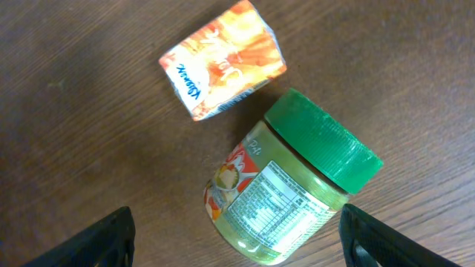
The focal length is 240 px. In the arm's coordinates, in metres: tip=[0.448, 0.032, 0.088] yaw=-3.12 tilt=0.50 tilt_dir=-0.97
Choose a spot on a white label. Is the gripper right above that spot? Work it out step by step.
White label: pixel (279, 213)
Spot straight below the gripper: (250, 199)
Offset right in the picture ≈ 0.015 m
Offset up in the picture ≈ -0.005 m
Picture right, in the arm's axes = (cos(yaw), sin(yaw)) = (cos(-3.12), sin(-3.12)) = (-1.000, -0.022)
Picture up, in the arm's axes = (-sin(yaw), cos(yaw)) = (0.022, -1.000)
Move = offset right × picture right + offset up × picture up = 0.015 × (-1.000, -0.022) + (-0.005) × (0.022, -1.000) = (-0.015, 0.005) m
New position = tip + move = (0.448, 0.032) + (-0.015, 0.005) = (0.433, 0.037) m
Distance to move = √((-0.015)² + 0.005²) = 0.016 m
Lined up (within 0.02 m)? 0.016 < 0.02, so yes
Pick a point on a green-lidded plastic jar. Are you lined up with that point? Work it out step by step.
Green-lidded plastic jar: pixel (289, 176)
Spot straight below the gripper: (250, 199)
Offset right in the picture ≈ 0.019 m
Offset up in the picture ≈ 0.014 m
Picture right, in the arm's axes = (cos(yaw), sin(yaw)) = (cos(-3.12), sin(-3.12)) = (-1.000, -0.022)
Picture up, in the arm's axes = (-sin(yaw), cos(yaw)) = (0.022, -1.000)
Move = offset right × picture right + offset up × picture up = 0.019 × (-1.000, -0.022) + 0.014 × (0.022, -1.000) = (-0.019, -0.014) m
New position = tip + move = (0.448, 0.032) + (-0.019, -0.014) = (0.429, 0.018) m
Distance to move = √((-0.019)² + (-0.014)²) = 0.024 m
Lined up (within 0.02 m)? 0.024 ≥ 0.02, so no
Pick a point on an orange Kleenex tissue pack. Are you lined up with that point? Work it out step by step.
Orange Kleenex tissue pack: pixel (225, 61)
Spot straight below the gripper: (250, 199)
Offset right in the picture ≈ -0.027 m
Offset up in the picture ≈ 0.079 m
Picture right, in the arm's axes = (cos(yaw), sin(yaw)) = (cos(-3.12), sin(-3.12)) = (-1.000, -0.022)
Picture up, in the arm's axes = (-sin(yaw), cos(yaw)) = (0.022, -1.000)
Move = offset right × picture right + offset up × picture up = -0.027 × (-1.000, -0.022) + 0.079 × (0.022, -1.000) = (0.029, -0.078) m
New position = tip + move = (0.448, 0.032) + (0.029, -0.078) = (0.477, -0.046) m
Distance to move = √(0.029² + (-0.078)²) = 0.083 m
Lined up (within 0.02 m)? 0.083 ≥ 0.02, so no
